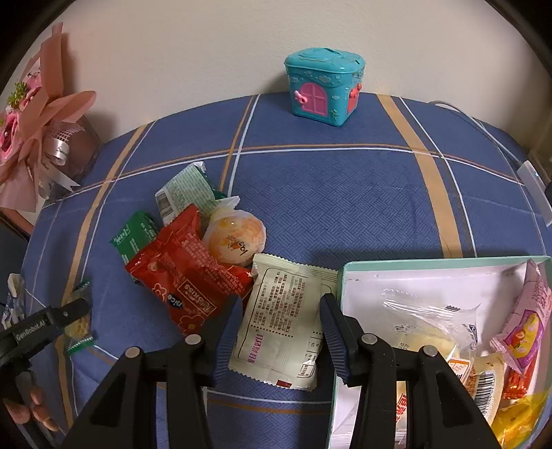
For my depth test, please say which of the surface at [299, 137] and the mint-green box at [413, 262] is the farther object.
The surface at [299, 137]
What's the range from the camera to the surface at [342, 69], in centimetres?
15.2 centimetres
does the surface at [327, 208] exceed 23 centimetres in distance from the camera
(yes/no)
No
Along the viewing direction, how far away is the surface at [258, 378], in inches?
4.4 inches
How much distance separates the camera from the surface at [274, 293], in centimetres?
13.0 centimetres
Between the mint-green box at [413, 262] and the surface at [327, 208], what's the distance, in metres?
0.082 metres
